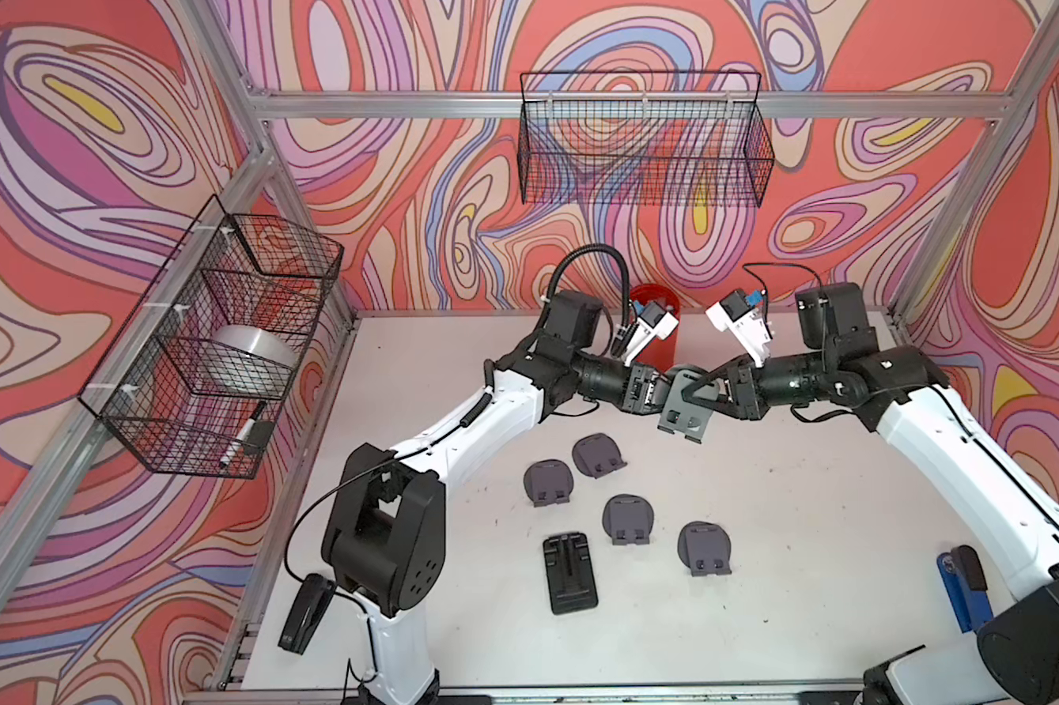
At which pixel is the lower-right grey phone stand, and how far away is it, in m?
(704, 548), 0.894 m
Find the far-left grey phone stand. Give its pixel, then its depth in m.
(549, 482), 0.969 m
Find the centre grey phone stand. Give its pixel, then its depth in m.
(628, 520), 0.924 m
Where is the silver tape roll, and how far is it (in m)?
(238, 360), 0.708 m
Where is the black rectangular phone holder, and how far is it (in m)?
(570, 574), 0.854 m
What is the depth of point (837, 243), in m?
1.14
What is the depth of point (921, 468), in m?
0.52
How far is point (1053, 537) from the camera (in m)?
0.44
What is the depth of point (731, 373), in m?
0.67
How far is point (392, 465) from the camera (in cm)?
51.1
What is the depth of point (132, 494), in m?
0.70
